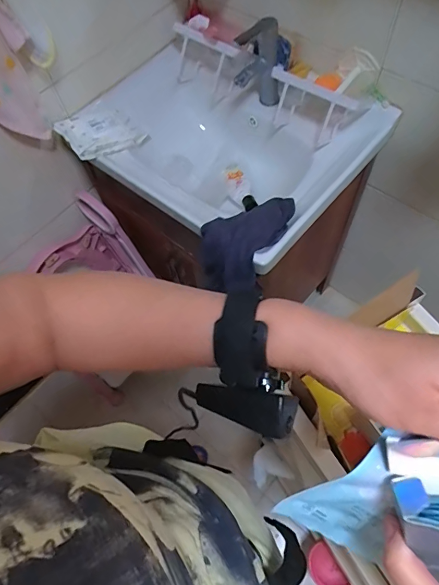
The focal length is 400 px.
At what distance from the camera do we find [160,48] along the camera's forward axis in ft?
3.211

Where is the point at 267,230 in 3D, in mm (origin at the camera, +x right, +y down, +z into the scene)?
(89, -116, 753)

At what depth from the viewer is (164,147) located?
37.22 inches

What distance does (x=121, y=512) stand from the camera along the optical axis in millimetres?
194

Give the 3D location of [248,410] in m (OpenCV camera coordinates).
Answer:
(0.020, 0.081, 0.280)

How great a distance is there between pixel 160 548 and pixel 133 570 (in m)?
0.026

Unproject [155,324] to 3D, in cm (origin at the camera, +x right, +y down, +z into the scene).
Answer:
(-4.3, 2.1, 27.3)

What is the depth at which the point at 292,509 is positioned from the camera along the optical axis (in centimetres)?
29.3

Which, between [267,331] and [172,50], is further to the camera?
[172,50]

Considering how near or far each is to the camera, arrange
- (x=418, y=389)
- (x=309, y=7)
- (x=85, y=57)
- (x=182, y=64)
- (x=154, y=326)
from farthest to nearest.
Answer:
(x=309, y=7), (x=182, y=64), (x=85, y=57), (x=154, y=326), (x=418, y=389)

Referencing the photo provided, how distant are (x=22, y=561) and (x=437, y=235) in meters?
1.133

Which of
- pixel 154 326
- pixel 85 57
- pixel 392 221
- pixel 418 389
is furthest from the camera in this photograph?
pixel 392 221

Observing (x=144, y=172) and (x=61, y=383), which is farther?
(x=61, y=383)

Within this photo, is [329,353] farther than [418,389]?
Yes

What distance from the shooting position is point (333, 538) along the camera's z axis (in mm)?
310

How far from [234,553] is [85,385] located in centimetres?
105.8

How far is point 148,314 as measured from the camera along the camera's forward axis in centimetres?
27.2

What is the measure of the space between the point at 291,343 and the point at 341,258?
104.2 cm

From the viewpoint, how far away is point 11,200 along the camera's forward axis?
926 millimetres

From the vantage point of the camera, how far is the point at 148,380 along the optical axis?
1305mm

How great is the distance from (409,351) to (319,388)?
0.418 m

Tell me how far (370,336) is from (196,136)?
832 millimetres

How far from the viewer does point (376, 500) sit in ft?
0.865
